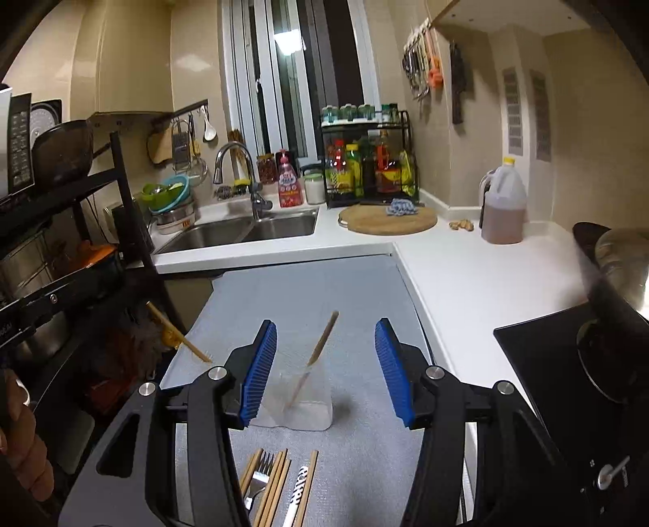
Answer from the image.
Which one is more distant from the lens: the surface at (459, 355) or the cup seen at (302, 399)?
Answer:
surface at (459, 355)
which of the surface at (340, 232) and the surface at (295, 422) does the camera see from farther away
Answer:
surface at (340, 232)
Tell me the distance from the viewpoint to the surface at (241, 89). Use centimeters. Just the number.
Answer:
105.8
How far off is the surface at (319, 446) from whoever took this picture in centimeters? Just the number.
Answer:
26.6
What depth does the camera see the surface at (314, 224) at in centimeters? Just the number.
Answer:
94.8
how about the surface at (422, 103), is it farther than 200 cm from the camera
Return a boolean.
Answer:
False
